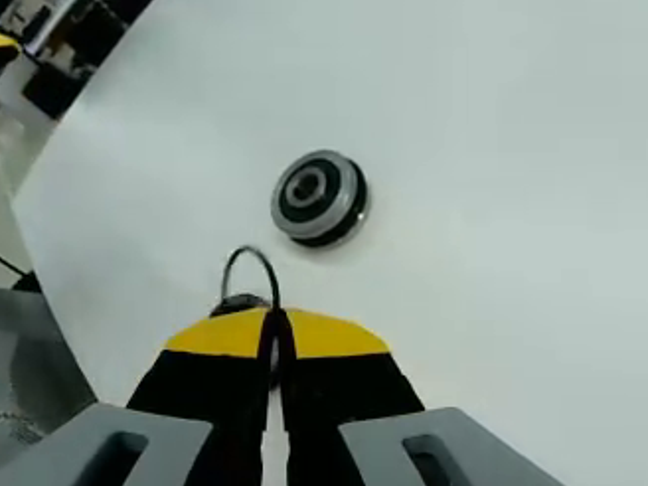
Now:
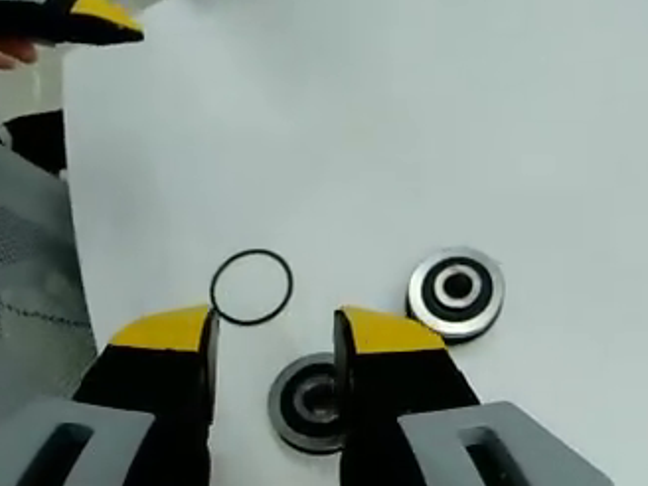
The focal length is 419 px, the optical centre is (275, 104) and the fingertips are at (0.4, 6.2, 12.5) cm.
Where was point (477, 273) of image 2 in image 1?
[320, 168]
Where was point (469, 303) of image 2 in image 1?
[320, 196]
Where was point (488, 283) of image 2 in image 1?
[335, 171]
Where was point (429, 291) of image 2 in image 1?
[284, 202]
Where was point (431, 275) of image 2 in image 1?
[285, 188]
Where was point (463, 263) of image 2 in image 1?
[310, 165]
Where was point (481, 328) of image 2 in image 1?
[346, 217]
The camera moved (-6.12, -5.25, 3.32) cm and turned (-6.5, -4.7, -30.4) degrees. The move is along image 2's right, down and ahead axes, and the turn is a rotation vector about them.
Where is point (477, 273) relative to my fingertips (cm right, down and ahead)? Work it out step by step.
Match in image 1: (320, 168)
Lens distortion: too large to triangulate
Depth by eye ~ 15.0 cm
Right of the camera ~ 8.4 cm
Down from the camera ~ 7.1 cm
From the fingertips = (right, down, depth) - fingertips = (8.4, 7.1, 15.0) - (0.4, 6.2, 12.5) = (8.0, 0.9, 2.5) cm
If I closed now, would that point be between the fingertips? no
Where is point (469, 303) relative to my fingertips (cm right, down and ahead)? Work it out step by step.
Match in image 1: (320, 196)
Lens distortion: too large to triangulate
Depth by eye ~ 14.1 cm
Right of the camera ~ 7.7 cm
Down from the camera ~ 8.0 cm
From the fingertips = (right, down, depth) - fingertips = (7.7, 8.0, 14.1) - (0.4, 6.2, 12.5) = (7.3, 1.8, 1.6) cm
If I closed now, would that point be between the fingertips? no
